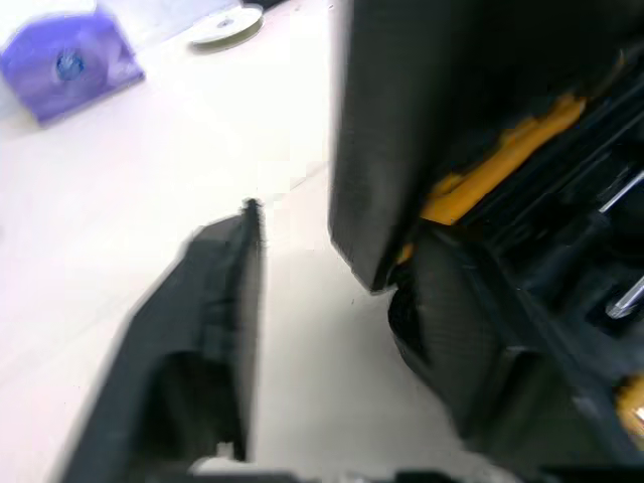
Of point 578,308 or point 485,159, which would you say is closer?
point 485,159

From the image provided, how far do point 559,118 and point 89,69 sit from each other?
0.468 m

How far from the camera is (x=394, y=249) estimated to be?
96 mm

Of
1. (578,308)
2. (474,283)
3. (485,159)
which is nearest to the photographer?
(474,283)

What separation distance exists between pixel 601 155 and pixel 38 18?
52.4cm

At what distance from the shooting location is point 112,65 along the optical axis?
0.432 metres

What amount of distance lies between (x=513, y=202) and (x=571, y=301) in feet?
0.154

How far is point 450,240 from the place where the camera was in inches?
3.07

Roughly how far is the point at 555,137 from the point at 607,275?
0.060 m

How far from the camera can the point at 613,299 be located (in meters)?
0.142

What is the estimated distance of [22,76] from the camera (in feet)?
1.311

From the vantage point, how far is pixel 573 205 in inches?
5.73

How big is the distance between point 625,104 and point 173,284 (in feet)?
0.500

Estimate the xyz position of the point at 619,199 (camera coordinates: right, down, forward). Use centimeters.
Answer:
(11.2, -1.5, 14.7)

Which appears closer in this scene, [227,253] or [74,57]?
[227,253]

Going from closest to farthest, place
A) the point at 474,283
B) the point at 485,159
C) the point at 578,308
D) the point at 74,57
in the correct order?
the point at 474,283 < the point at 485,159 < the point at 578,308 < the point at 74,57

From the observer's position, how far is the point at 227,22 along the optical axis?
49.8 centimetres

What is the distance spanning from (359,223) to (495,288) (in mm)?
40

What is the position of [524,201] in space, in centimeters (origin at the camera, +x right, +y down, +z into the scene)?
(7.0, -1.3, 13.6)

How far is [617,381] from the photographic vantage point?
12.1 cm

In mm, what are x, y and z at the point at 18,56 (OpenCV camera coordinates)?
(-306, -184, 396)

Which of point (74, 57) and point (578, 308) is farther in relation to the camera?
point (74, 57)

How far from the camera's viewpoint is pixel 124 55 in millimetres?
434
